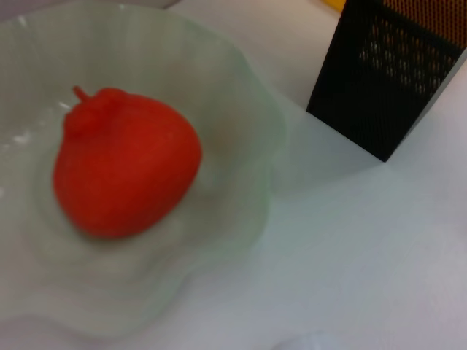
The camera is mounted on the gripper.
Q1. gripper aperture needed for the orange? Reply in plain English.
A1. Edge to edge, the orange spans 7.6 centimeters.

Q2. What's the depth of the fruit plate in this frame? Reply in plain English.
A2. In this image, the depth of the fruit plate is roughly 28.4 centimeters.

